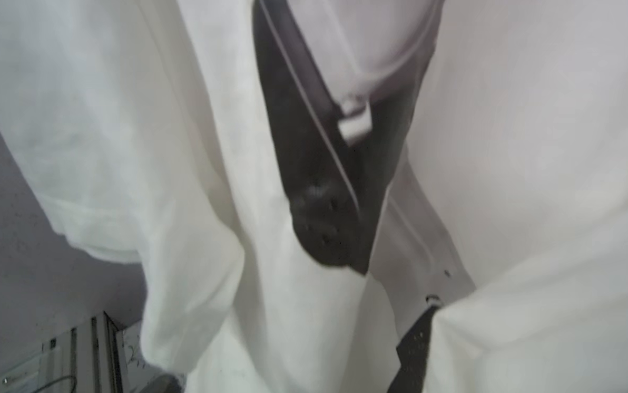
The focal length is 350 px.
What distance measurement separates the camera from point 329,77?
8.8 cm

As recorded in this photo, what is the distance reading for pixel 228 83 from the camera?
4.73 inches

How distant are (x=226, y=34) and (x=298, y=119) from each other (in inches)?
1.57

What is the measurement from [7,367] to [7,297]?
0.115 m

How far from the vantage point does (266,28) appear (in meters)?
0.086

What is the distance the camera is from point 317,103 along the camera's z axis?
0.091 metres

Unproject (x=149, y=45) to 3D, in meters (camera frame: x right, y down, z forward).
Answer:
(-0.059, -0.051, 0.136)

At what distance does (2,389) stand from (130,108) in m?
0.661

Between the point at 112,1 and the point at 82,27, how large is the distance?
0.042 feet

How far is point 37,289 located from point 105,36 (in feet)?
2.021

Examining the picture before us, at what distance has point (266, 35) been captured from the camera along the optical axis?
8.6cm

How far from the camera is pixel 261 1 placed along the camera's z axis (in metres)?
0.084

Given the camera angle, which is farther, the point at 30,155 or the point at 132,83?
the point at 30,155

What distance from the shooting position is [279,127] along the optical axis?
0.098m

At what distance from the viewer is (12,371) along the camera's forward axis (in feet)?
1.977

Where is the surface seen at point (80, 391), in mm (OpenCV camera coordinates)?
(-324, 256, 537)

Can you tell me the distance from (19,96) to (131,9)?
85 millimetres

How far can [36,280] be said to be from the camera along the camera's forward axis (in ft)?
1.944

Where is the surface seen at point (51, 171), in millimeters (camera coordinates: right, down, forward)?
(-132, -12, 196)
